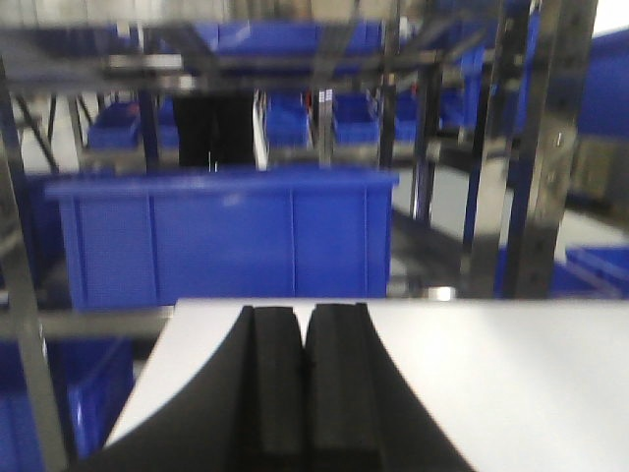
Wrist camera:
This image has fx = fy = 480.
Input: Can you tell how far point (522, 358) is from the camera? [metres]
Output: 0.472 m
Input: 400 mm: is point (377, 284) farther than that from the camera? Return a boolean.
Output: True
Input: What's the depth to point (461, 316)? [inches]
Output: 21.4 in
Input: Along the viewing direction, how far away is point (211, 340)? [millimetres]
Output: 513 mm
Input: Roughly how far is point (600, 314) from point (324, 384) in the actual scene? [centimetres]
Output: 57.5 cm
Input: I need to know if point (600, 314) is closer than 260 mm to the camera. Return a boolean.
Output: False
